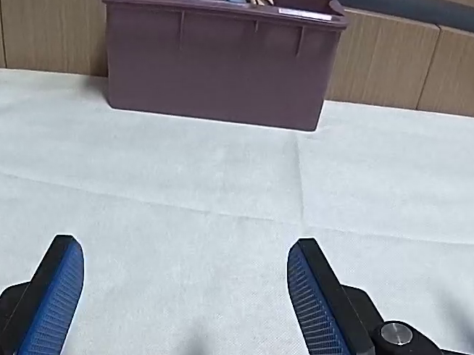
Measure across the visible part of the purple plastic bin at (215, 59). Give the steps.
Physical size: about 17.9 cm
Opposite edges: (106, 35), (333, 62)
Size in pixels = sqrt((333 - 106)^2 + (62 - 35)^2) = 229 px
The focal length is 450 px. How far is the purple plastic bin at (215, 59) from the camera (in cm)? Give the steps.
Depth = focal length * physical size / size in pixels = 450 * 17.9 / 229 = 35.2 cm
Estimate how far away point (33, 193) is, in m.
0.277
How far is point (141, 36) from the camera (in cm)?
34.0
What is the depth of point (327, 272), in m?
0.097
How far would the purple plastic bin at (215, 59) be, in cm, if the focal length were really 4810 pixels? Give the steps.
Depth = focal length * physical size / size in pixels = 4810 * 17.9 / 229 = 376.0 cm
